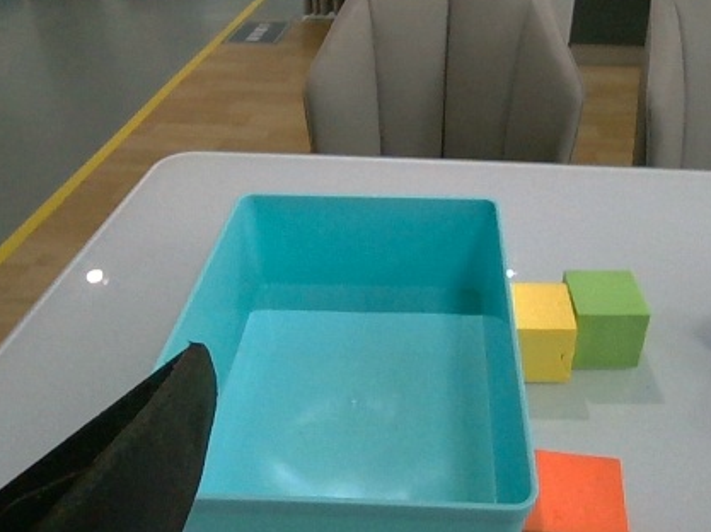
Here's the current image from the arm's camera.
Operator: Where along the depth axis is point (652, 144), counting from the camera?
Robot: ~967 mm.
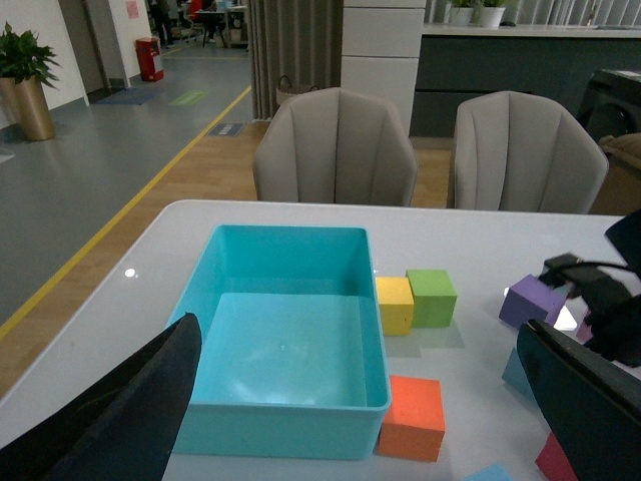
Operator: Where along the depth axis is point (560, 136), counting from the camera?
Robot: ~996 mm.
